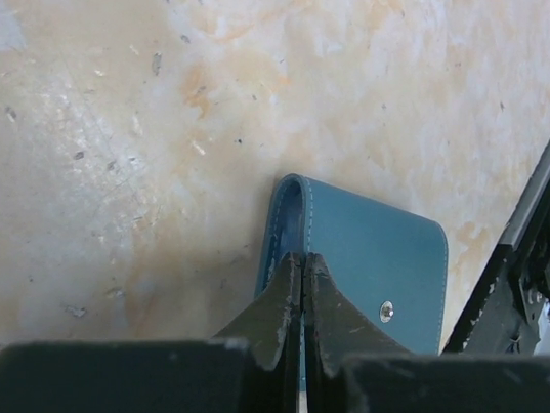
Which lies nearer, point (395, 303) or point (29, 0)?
point (29, 0)

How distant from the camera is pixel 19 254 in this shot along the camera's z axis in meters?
0.108

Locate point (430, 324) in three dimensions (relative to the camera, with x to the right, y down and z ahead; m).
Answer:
(0.070, 0.053, 0.193)

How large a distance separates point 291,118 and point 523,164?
0.278 m

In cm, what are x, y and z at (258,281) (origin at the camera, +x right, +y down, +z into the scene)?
(-0.6, 2.7, 15.9)

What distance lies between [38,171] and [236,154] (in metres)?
0.061

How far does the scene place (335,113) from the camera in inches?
7.32

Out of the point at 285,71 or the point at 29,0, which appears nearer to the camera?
the point at 29,0

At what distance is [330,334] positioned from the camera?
80 millimetres

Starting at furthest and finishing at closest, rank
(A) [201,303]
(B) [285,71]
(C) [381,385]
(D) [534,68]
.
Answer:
(D) [534,68], (B) [285,71], (A) [201,303], (C) [381,385]

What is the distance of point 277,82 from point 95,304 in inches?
3.77

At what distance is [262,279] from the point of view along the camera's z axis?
0.520ft

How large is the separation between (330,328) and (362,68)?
0.145 m

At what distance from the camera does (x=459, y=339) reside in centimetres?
28.5

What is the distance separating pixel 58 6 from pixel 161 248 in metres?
0.068

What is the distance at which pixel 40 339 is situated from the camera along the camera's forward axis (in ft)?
0.369

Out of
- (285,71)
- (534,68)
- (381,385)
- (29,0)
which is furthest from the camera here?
(534,68)

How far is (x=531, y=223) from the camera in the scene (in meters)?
0.363

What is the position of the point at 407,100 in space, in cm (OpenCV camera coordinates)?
(6.9, -5.5, 22.5)

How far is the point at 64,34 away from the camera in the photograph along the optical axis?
11.3 cm

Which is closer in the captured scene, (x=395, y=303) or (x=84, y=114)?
(x=84, y=114)

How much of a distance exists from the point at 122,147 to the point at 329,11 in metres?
0.106

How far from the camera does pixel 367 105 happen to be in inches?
7.92
